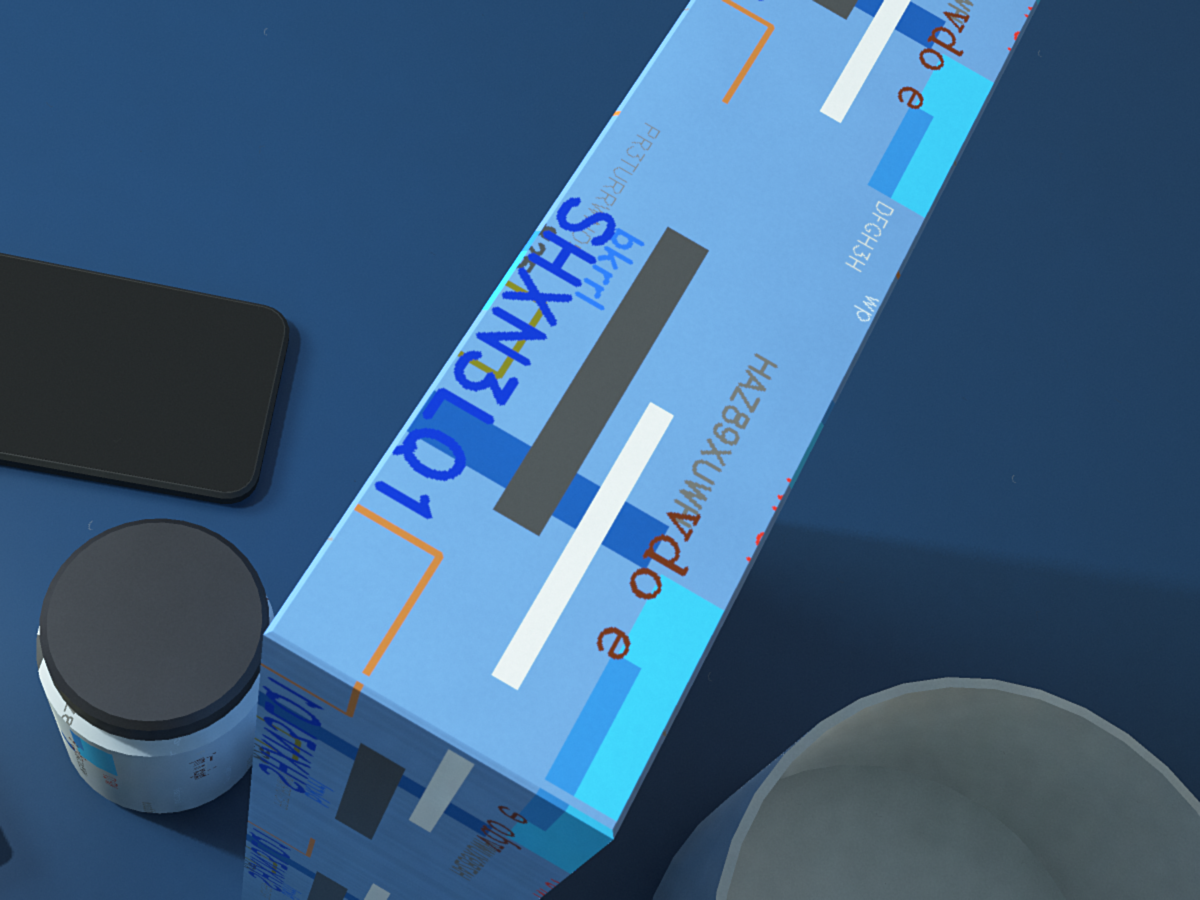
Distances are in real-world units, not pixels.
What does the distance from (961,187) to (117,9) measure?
0.352 metres

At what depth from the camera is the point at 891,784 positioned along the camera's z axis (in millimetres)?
537

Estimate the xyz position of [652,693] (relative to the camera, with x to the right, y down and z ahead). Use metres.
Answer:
(0.007, 0.033, 0.209)

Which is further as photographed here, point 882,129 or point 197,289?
point 197,289

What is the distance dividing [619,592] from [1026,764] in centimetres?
32.9

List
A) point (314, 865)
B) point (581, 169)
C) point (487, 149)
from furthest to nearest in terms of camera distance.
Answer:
1. point (487, 149)
2. point (314, 865)
3. point (581, 169)

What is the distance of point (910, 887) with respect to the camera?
523mm

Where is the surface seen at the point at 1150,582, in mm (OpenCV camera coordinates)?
(213, 51, 599)

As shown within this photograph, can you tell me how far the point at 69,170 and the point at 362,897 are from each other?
1.141ft

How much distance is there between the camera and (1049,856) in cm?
53.1

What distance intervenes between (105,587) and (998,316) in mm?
384

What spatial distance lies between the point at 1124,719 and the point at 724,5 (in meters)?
0.396

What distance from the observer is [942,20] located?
271 millimetres

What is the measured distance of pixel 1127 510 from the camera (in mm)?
610

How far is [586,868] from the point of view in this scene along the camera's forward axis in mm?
506

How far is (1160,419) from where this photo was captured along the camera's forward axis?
63.2 centimetres

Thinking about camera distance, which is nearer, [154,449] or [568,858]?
[568,858]

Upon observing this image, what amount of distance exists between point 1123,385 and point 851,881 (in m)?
0.245

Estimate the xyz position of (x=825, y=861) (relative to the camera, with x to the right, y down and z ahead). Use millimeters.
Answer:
(76, 139, 521)

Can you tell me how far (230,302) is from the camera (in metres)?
0.552

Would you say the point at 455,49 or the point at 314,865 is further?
the point at 455,49

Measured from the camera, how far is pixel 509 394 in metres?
0.223

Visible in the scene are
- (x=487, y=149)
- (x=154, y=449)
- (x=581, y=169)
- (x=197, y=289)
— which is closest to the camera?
(x=581, y=169)
